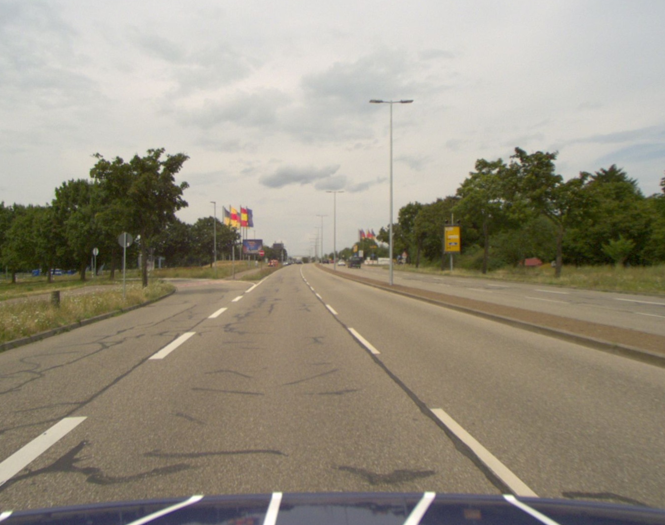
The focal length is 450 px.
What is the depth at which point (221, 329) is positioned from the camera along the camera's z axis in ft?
38.0

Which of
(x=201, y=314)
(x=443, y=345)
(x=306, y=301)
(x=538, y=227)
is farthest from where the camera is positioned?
(x=538, y=227)

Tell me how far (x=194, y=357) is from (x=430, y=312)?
796 centimetres

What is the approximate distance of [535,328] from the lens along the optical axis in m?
9.57

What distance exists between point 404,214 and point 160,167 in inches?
1860

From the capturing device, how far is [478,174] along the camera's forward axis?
146ft

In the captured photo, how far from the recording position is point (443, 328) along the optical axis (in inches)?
419

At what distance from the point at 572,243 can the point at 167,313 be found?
216 ft

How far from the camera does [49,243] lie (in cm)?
4814

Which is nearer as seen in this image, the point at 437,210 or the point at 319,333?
the point at 319,333

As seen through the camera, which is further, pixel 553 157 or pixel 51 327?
pixel 553 157

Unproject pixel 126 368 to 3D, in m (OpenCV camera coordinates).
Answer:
(-3.53, 1.79, 7.22)

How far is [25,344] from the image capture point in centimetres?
900

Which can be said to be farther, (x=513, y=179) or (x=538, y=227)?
(x=538, y=227)

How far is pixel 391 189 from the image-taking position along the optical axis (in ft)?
82.9

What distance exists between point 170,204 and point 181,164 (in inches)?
124

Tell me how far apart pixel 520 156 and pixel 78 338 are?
30.8 meters

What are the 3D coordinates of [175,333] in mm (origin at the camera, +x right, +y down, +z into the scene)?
(-4056, 1787, 11011)

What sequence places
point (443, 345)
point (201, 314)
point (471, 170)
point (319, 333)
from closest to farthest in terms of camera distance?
1. point (443, 345)
2. point (319, 333)
3. point (201, 314)
4. point (471, 170)

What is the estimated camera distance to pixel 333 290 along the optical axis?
23.6 m

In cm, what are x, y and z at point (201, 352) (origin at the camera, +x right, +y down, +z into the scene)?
(-258, 174, 845)

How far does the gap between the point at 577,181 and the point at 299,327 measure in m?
26.2

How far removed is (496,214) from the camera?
44269 millimetres
